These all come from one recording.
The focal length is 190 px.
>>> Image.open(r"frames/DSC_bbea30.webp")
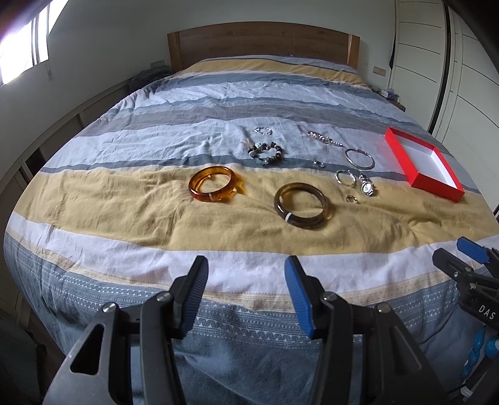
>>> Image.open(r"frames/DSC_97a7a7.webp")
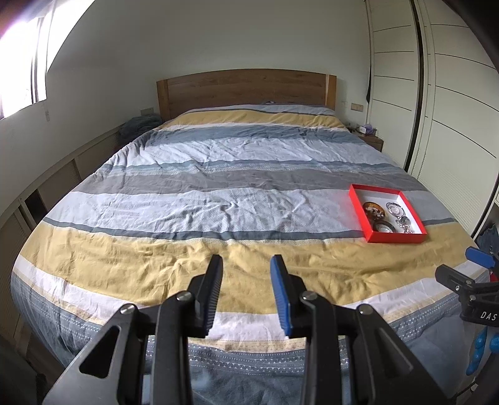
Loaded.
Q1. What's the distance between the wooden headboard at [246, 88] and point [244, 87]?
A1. Around 2.1 cm, point to point.

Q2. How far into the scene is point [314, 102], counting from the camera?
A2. The camera is 167.1 cm from point [314, 102].

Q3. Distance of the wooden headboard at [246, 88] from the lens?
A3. The wooden headboard at [246, 88] sits about 161.6 cm away.

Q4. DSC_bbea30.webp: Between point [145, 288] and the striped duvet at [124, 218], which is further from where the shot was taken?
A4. My answer is the striped duvet at [124, 218].

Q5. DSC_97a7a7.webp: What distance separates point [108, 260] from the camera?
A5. It's roughly 34.9 cm from the lens.

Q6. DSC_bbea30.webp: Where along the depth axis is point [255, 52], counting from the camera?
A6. 132.4 cm, roughly.

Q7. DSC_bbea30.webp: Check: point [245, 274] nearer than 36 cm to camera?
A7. yes

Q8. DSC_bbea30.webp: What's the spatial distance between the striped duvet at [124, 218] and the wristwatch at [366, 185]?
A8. It comes to 41.1 cm.

